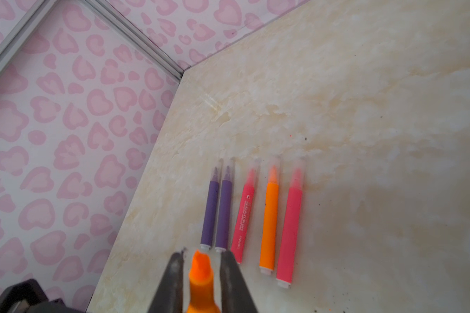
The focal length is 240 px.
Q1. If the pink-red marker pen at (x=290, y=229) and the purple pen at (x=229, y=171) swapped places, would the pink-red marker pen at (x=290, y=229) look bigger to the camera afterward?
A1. no

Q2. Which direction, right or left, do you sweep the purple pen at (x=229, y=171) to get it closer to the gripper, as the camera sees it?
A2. left

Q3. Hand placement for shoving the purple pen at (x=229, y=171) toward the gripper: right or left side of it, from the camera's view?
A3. right

